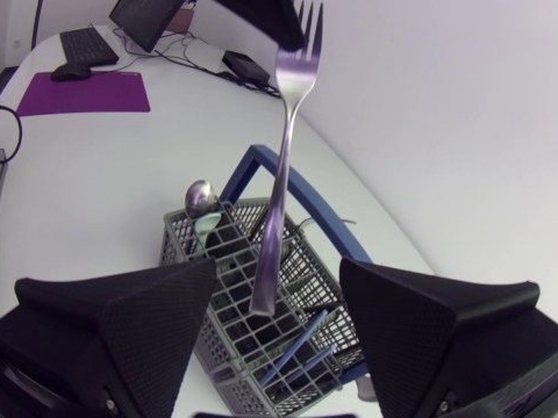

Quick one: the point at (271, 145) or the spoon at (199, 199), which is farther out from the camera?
It's the point at (271, 145).

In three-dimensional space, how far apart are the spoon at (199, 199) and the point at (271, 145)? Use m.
I'd say 0.460 m.

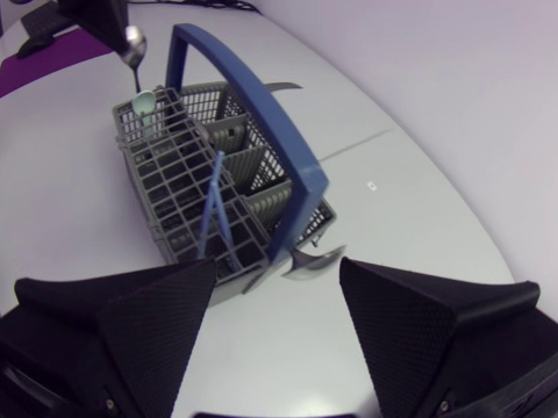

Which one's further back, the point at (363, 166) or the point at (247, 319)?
That's the point at (363, 166).

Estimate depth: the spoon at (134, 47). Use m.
Its depth is about 0.169 m.

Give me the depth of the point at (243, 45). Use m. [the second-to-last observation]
Around 1.169 m.

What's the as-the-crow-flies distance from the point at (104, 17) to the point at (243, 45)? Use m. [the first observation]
~1.399 m

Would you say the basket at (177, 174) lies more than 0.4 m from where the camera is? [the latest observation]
no

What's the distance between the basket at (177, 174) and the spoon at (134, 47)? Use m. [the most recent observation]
approx 0.123 m

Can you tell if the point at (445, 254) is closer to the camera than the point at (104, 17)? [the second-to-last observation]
yes

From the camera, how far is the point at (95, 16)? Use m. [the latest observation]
0.131 m or so.

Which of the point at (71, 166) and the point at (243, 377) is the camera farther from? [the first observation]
The point at (71, 166) is farther.

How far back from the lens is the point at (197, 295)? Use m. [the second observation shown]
Somewhere near 0.093 m.

